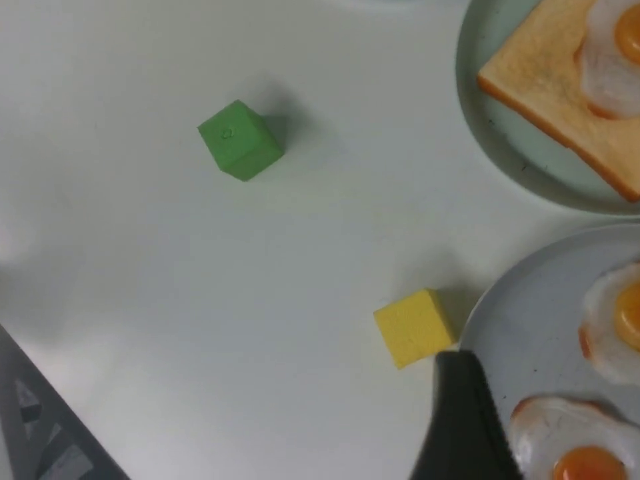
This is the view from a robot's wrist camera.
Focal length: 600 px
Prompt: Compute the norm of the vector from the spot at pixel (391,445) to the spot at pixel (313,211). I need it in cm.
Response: approx 15.5 centimetres

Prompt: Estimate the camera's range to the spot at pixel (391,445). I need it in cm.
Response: I'd estimate 36.3 centimetres.

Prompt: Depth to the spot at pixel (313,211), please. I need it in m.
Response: I'd say 0.399 metres.

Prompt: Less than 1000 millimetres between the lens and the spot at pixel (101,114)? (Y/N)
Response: Y

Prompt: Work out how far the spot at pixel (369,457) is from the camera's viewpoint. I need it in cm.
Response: 36.6 centimetres from the camera.

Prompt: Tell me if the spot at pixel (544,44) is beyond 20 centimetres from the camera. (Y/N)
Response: Y

